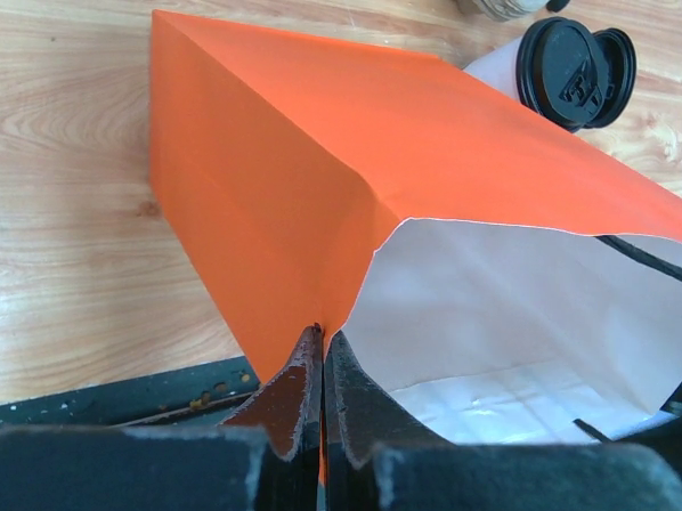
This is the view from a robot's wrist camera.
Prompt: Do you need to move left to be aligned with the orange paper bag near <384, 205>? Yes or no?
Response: no

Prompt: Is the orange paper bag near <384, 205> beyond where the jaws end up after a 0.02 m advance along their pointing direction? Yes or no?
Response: no

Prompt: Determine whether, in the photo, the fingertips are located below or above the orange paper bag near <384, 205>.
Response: below

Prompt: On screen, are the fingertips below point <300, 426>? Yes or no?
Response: no

